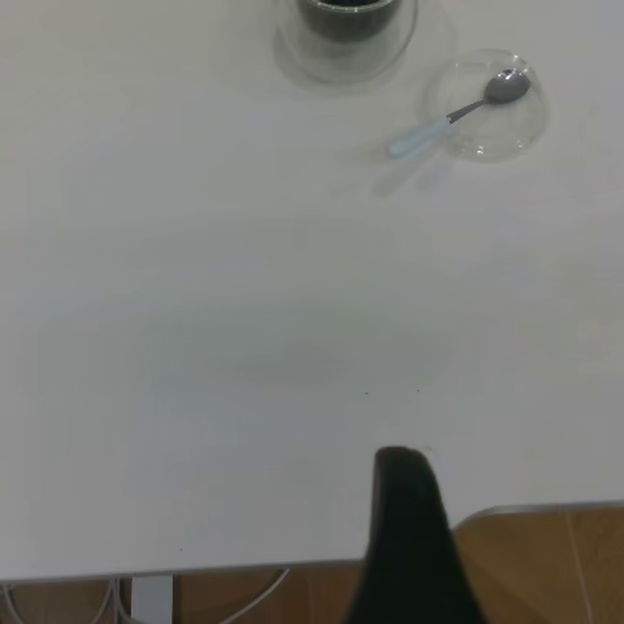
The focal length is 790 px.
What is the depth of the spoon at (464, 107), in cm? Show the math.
Real size ≈ 11.8 cm
Endpoints: (388, 147), (527, 76)
Apparent size = sqrt((527 - 388)^2 + (147 - 76)^2) = 156 px
Distance = focal length * real size / apparent size = 790 * 11.8 / 156 = 59.8 cm
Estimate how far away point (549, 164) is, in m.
0.554
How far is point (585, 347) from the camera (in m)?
0.495
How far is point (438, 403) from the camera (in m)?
0.482
